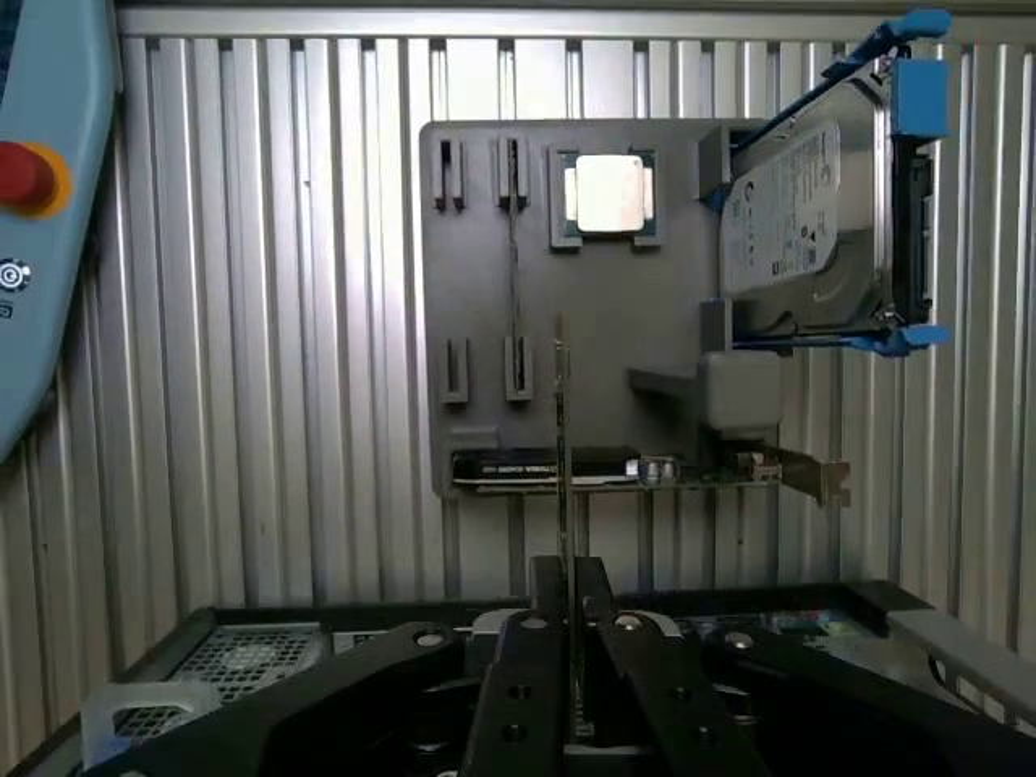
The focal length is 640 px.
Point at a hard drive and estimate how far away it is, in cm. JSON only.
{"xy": [821, 258], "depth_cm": 26.5}
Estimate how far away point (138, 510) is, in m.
0.370
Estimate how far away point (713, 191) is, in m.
0.354
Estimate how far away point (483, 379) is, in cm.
36.9
